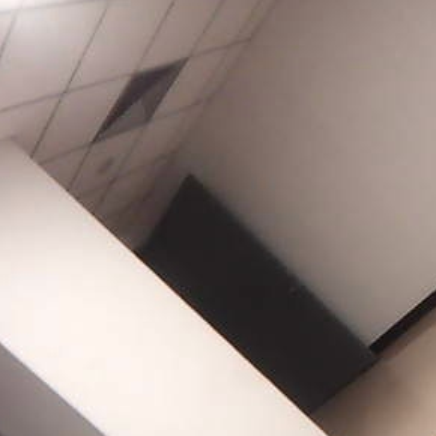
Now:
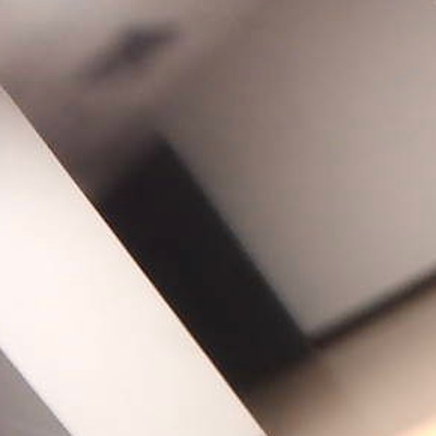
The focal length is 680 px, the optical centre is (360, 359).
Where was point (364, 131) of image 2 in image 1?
[382, 130]
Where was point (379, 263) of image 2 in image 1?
[421, 257]
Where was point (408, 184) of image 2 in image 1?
[434, 173]
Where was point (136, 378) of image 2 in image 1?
[205, 413]
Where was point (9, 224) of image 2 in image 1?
[62, 290]
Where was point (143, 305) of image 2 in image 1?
[199, 343]
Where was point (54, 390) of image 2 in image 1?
out of view
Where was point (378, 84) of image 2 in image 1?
[386, 81]
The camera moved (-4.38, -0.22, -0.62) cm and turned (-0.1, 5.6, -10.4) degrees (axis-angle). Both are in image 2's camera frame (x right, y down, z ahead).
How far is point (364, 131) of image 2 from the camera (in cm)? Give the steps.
Same point in image 1: (382, 130)
Lens distortion: small
Without the rotation = (382, 130) rotated by (0.1, -5.6, 10.4) degrees = (357, 131)
Parallax in x = 357 - 364 = -7 px, too small to triangulate
Depth by eye: about 354.7 cm
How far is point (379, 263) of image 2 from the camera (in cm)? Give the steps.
Same point in image 1: (421, 257)
Lens distortion: small
Without the rotation = (421, 257) rotated by (0.1, -5.6, 10.4) degrees = (372, 263)
Parallax in x = 372 - 379 = -7 px, too small to triangulate
Depth by eye: about 392.1 cm
